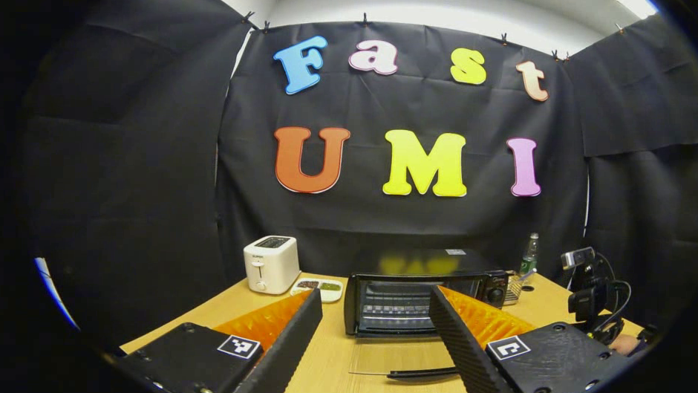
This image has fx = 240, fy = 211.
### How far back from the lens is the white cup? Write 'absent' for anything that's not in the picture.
absent

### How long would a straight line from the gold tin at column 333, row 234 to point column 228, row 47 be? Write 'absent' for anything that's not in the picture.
absent

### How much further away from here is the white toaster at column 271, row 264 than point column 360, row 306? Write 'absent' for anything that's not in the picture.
185 mm

